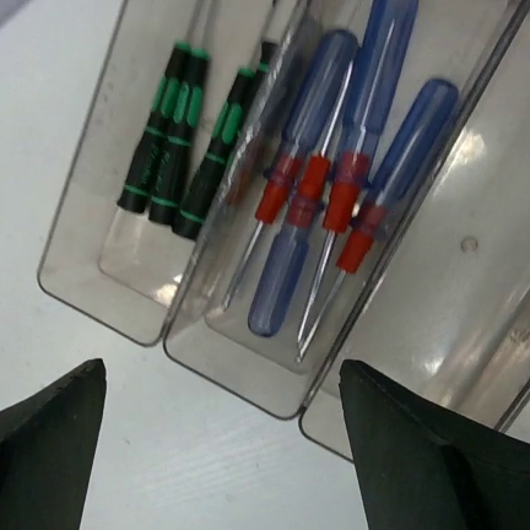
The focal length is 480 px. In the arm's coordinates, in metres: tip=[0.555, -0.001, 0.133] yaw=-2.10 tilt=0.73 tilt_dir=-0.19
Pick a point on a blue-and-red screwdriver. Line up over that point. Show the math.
Blue-and-red screwdriver: pixel (432, 109)
Spot straight below the gripper: (290, 298)
Error right in the picture ≈ 0.071 m
Error up in the picture ≈ 0.099 m
Picture right, in the arm's axes = (cos(yaw), sin(yaw)) = (cos(-2.10), sin(-2.10)) = (-0.505, -0.863)
Picture up, in the arm's axes = (-sin(yaw), cos(yaw)) = (0.863, -0.505)
Move = error right × picture right + error up × picture up = 0.071 × (-0.505, -0.863) + 0.099 × (0.863, -0.505) = (0.050, -0.111) m
Goal = tip + move = (0.555, -0.001) + (0.050, -0.111) = (0.605, -0.112) m
Distance to move = √(0.050² + (-0.111)²) = 0.122 m
Lined up before the move (within 0.02 m)? 0.122 ≥ 0.02, so no
